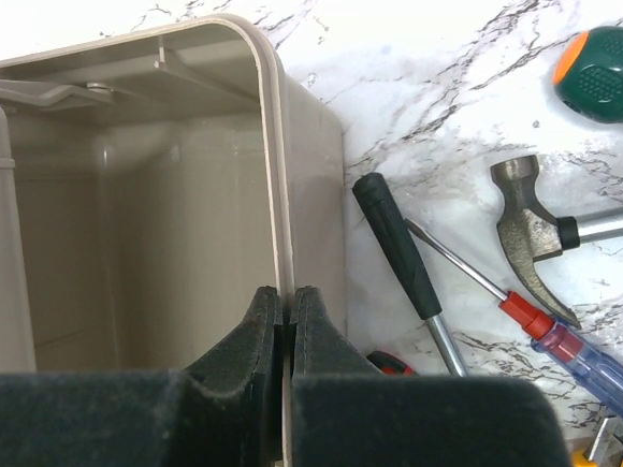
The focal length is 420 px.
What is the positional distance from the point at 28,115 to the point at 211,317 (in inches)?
6.21

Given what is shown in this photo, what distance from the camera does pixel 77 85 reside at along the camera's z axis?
7.23 inches

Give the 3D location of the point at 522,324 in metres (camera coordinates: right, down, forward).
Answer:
(0.100, 0.043, 0.199)

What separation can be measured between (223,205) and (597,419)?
0.229 m

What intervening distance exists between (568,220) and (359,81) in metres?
0.124

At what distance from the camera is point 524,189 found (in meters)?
0.190

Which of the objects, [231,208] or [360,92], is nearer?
[360,92]

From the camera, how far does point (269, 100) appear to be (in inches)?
5.11

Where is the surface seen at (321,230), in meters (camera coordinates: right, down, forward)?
(0.004, -0.001, 0.182)

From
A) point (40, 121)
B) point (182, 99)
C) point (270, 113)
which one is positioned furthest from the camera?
point (40, 121)

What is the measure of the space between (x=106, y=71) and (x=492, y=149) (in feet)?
0.580

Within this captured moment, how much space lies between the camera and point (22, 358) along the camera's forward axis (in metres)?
0.179

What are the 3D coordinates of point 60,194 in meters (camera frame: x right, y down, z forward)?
(-0.153, -0.024, 0.255)

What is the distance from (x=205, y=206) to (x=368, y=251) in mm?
106

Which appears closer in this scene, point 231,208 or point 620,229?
point 620,229

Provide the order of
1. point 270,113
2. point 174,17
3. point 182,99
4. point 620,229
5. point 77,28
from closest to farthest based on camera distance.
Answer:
point 270,113 → point 620,229 → point 182,99 → point 174,17 → point 77,28

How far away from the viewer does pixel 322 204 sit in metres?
0.185

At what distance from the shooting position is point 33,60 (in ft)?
0.525

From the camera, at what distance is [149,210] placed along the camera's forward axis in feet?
0.920

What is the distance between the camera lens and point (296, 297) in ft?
0.425

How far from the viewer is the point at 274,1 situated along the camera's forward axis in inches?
9.54

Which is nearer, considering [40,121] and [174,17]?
[40,121]

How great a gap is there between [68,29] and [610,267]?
37.7 centimetres
